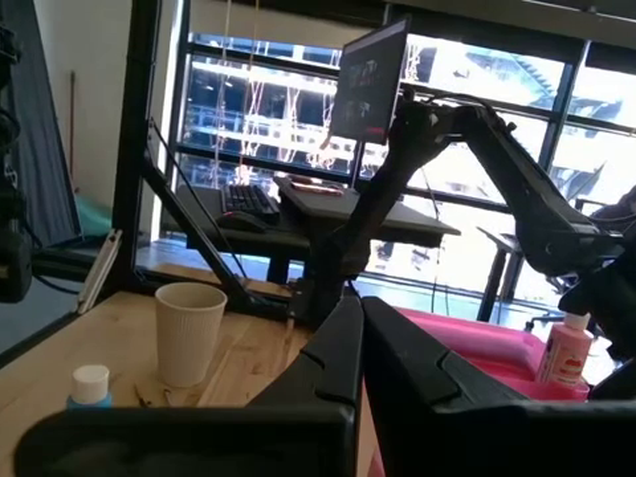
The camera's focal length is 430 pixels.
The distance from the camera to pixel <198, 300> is 0.540 m.
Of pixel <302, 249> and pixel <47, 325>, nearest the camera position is pixel <47, 325>.
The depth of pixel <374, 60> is 1.219 m.
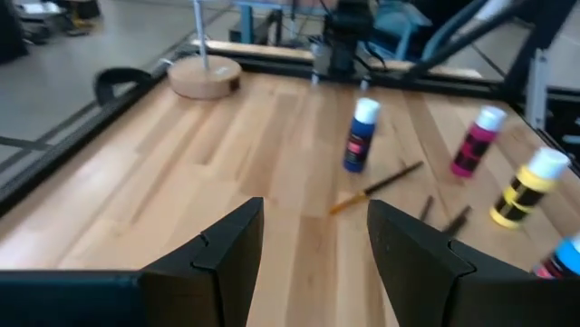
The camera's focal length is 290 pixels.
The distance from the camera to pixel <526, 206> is 0.322 m.
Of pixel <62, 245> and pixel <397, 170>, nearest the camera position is pixel <62, 245>.
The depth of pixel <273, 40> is 2.612 m.
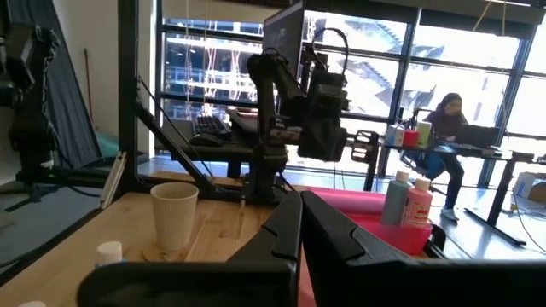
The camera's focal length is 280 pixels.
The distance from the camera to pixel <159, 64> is 3.398 m.
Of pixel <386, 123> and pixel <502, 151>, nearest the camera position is pixel <502, 151>.
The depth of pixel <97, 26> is 3.038 m.
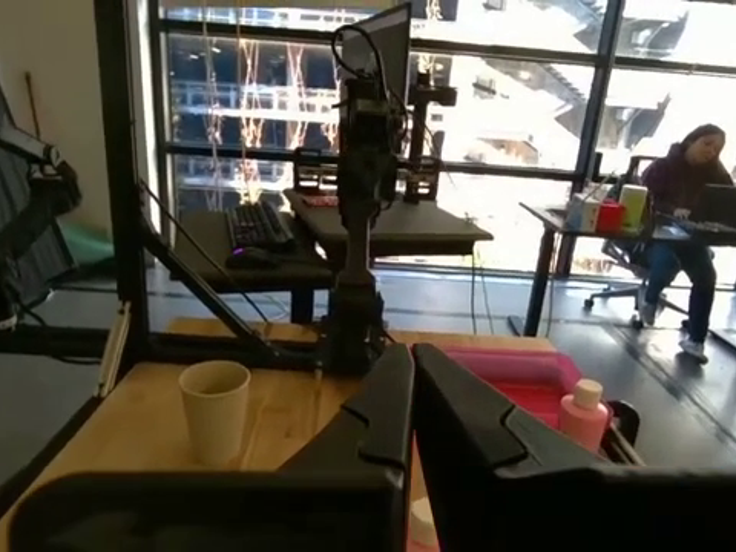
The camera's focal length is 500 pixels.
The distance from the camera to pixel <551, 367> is 0.828 m.
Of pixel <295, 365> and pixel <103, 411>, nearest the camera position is pixel <103, 411>.
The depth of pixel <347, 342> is 0.824 m.
